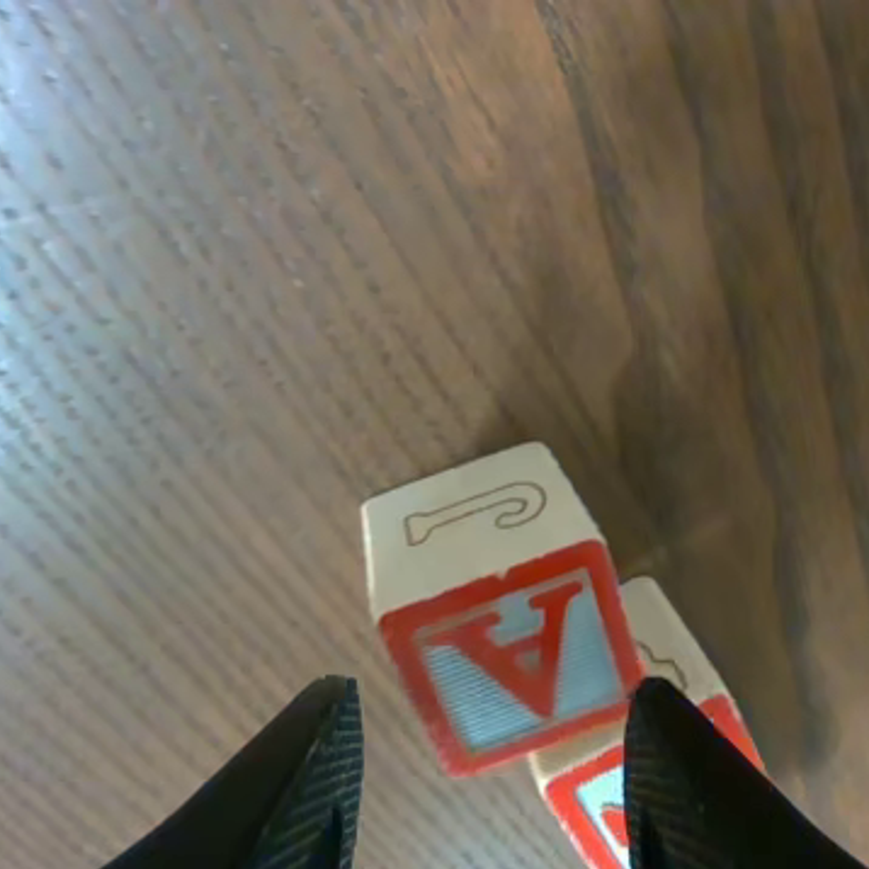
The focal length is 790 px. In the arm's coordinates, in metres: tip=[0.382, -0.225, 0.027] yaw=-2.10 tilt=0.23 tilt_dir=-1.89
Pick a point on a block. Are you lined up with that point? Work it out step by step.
Block: at (493, 593)
Going straight down, the gripper lands at: (469, 687)
Error right in the image ≈ 0.003 m
Error up in the image ≈ 0.012 m
Image right, in the arm's axes = (cos(yaw), sin(yaw)) = (cos(-2.10), sin(-2.10)) = (-0.505, -0.863)
Image up, in the arm's axes = (-sin(yaw), cos(yaw)) = (0.863, -0.505)
Move = error right × image right + error up × image up = 0.003 × (-0.505, -0.863) + 0.012 × (0.863, -0.505) = (0.009, -0.009) m
Target = tip + move = (0.382, -0.225) + (0.009, -0.009) = (0.391, -0.234) m
Distance to move = √(0.009² + (-0.009)²) = 0.013 m
Lined up (within 0.02 m)? 0.013 < 0.02, so yes
